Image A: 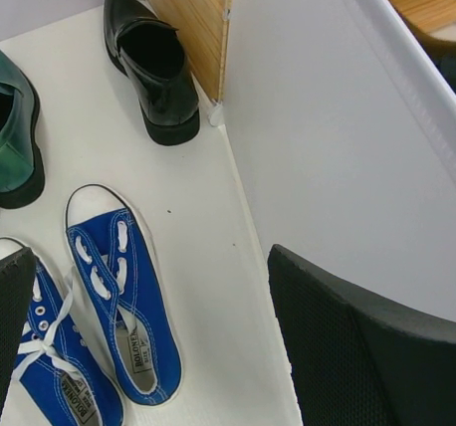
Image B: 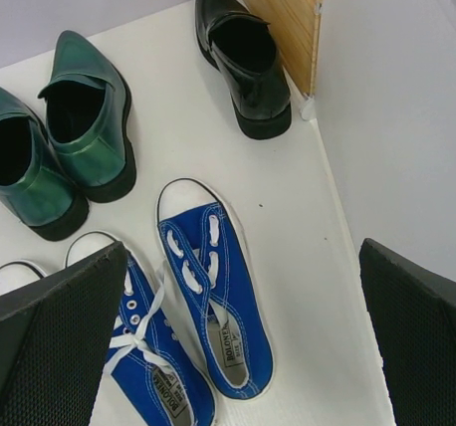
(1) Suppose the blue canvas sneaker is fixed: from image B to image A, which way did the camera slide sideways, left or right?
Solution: Right.
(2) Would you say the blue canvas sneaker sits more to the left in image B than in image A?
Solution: No.
